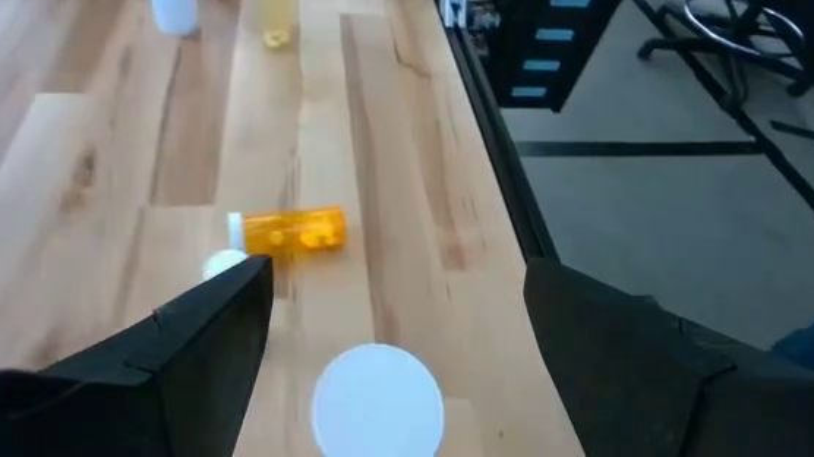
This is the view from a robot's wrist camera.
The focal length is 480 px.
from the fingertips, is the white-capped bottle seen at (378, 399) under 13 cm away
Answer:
yes
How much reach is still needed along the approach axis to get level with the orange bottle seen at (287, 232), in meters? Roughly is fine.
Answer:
0.14 m forward.
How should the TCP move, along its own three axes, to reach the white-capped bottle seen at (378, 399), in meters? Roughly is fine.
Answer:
Go 0.01 m left, 0.06 m down and 0.03 m forward.
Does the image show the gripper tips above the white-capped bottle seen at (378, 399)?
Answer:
Yes.
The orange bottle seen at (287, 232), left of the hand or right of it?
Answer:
Pretty sure it's left.
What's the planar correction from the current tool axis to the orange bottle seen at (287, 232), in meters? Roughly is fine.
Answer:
The alignment correction needed for the orange bottle seen at (287, 232) in gripper coordinates is 0.05 m left and 0.05 m down.
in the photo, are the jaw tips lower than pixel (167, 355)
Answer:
No.
